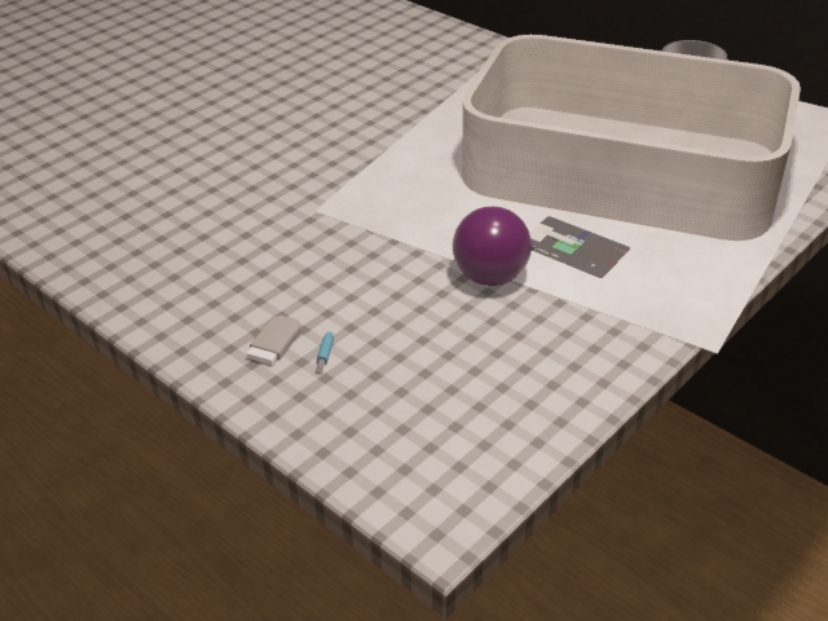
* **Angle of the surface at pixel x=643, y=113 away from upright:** 0 degrees
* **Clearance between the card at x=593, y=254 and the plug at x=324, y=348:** 20.0cm
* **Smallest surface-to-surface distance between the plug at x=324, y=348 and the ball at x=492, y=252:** 12.1cm
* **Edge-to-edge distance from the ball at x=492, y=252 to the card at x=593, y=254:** 2.8cm
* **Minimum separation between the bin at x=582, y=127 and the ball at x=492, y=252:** 8.3cm
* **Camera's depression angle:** 40 degrees
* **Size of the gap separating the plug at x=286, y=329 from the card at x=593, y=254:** 21.6cm
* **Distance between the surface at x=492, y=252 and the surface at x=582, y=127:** 29.8cm
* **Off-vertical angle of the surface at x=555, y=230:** 90 degrees
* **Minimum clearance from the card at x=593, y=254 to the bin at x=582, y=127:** 1.3cm
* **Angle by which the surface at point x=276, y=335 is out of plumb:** 90 degrees
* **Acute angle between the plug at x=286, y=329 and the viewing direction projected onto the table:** 24 degrees
